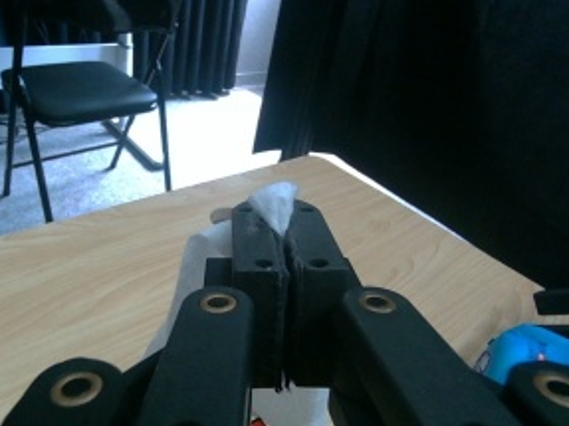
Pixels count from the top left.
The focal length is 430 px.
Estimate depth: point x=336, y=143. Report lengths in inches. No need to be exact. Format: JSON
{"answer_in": 65}
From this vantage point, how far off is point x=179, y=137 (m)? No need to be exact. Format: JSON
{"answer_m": 1.95}
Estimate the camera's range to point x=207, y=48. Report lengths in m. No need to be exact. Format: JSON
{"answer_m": 2.29}
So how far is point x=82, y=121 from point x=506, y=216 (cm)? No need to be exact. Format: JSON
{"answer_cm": 122}
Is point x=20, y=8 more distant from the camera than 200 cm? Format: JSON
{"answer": false}
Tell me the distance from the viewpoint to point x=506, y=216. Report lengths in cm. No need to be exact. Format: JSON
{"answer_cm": 131}
